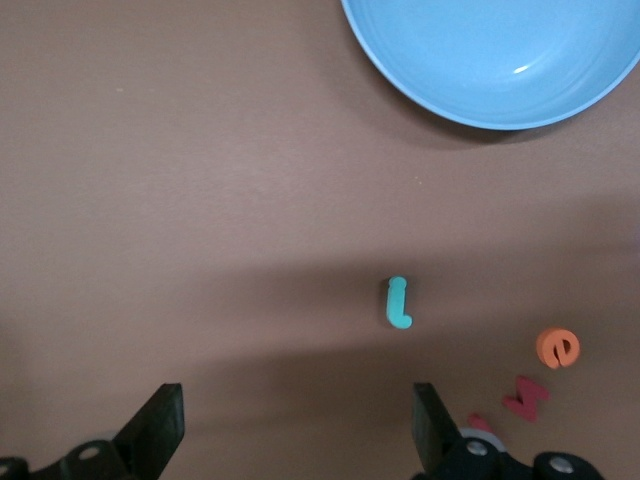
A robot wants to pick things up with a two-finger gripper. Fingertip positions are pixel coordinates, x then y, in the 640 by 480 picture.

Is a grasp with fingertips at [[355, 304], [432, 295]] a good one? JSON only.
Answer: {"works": true}

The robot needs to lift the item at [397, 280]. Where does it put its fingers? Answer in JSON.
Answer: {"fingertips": [[366, 307], [421, 295]]}

